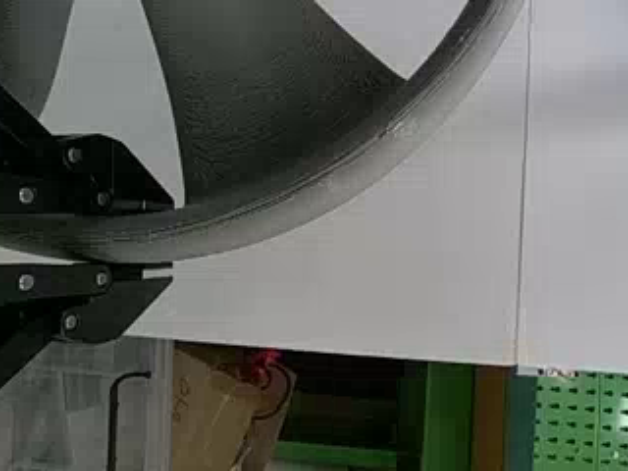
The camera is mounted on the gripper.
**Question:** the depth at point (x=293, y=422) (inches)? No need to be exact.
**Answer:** 48 in

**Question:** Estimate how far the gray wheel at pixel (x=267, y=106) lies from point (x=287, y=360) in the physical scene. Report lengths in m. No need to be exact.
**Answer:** 1.13 m

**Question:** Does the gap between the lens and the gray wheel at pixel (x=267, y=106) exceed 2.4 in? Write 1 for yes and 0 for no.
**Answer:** 1

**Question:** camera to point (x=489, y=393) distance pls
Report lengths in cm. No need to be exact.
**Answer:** 44 cm

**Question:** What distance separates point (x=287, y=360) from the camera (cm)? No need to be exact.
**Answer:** 120 cm

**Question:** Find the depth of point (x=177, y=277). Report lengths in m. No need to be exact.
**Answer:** 0.45 m

